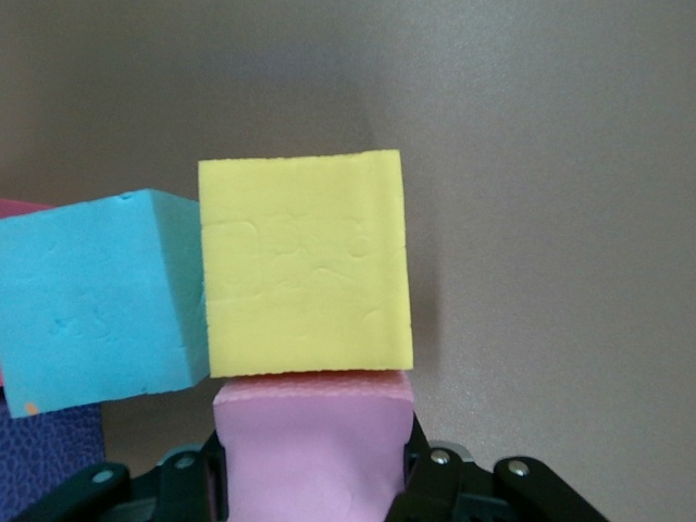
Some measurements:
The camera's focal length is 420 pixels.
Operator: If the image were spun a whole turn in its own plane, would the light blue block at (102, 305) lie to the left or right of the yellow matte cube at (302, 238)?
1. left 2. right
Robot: 1
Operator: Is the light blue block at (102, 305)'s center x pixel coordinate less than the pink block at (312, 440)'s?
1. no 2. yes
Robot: 2
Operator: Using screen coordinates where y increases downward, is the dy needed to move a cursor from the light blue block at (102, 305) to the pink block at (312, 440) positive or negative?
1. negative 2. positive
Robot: 2
